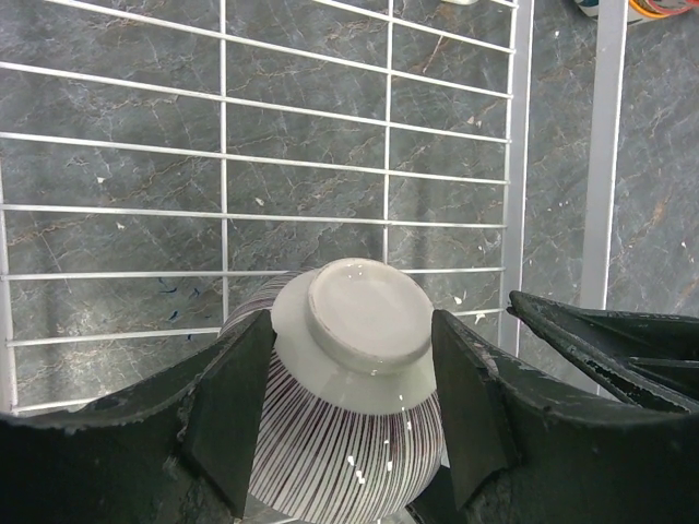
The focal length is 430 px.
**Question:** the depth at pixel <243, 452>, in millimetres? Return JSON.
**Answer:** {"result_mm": 109}

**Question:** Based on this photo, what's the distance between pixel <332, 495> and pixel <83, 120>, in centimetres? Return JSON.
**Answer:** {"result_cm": 20.1}

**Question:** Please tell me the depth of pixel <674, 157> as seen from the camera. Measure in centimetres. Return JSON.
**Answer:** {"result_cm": 40.7}

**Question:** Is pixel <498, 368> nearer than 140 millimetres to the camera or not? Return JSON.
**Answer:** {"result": true}

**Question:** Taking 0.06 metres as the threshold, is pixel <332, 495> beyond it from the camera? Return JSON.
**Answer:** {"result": true}

